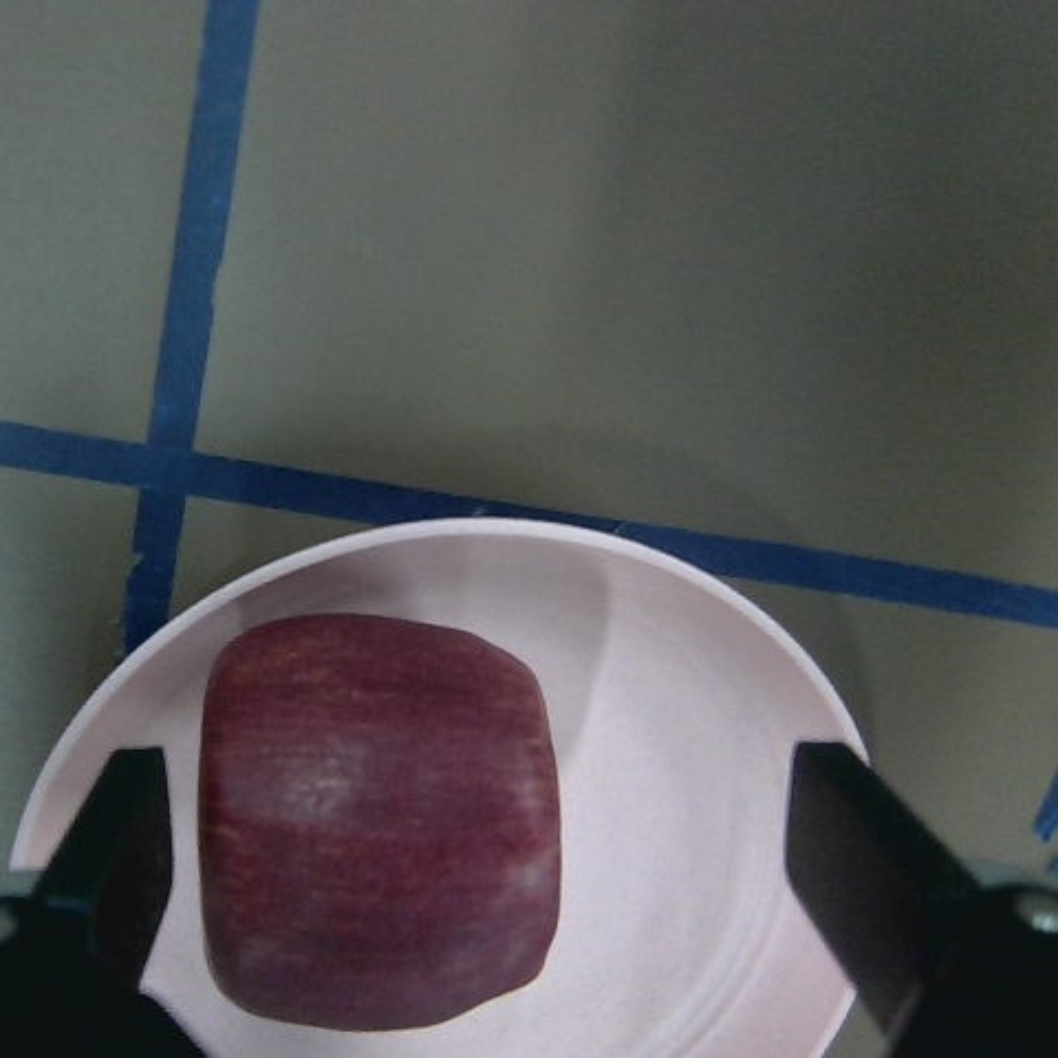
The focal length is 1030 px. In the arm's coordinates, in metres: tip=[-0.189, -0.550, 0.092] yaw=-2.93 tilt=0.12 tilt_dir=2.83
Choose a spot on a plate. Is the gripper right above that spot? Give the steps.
Plate: pixel (688, 953)
Going straight down, the gripper lands at: (466, 745)
Offset right in the picture ≈ 0.065 m
Offset up in the picture ≈ -0.094 m
Picture right, in the arm's axes = (cos(yaw), sin(yaw)) = (cos(-2.93), sin(-2.93)) = (-0.978, -0.210)
Picture up, in the arm's axes = (-sin(yaw), cos(yaw)) = (0.210, -0.978)
Move = offset right * picture right + offset up * picture up = 0.065 * (-0.978, -0.210) + (-0.094) * (0.210, -0.978) = (-0.083, 0.078) m
Goal = tip + move = (-0.189, -0.550) + (-0.083, 0.078) = (-0.272, -0.472) m
Distance to move = sqrt((-0.083)^2 + 0.078^2) = 0.114 m
Lined up (within 0.02 m)? 0.114 >= 0.02, so no
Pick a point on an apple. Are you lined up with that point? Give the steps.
Apple: pixel (380, 787)
Going straight down, the gripper lands at: (466, 745)
Offset right in the picture ≈ -0.014 m
Offset up in the picture ≈ -0.004 m
Picture right, in the arm's axes = (cos(yaw), sin(yaw)) = (cos(-2.93), sin(-2.93)) = (-0.978, -0.210)
Picture up, in the arm's axes = (-sin(yaw), cos(yaw)) = (0.210, -0.978)
Move = offset right * picture right + offset up * picture up = -0.014 * (-0.978, -0.210) + (-0.004) * (0.210, -0.978) = (0.013, 0.007) m
Goal = tip + move = (-0.189, -0.550) + (0.013, 0.007) = (-0.176, -0.543) m
Distance to move = sqrt(0.013^2 + 0.007^2) = 0.015 m
Lined up (within 0.02 m)? 0.015 < 0.02, so yes
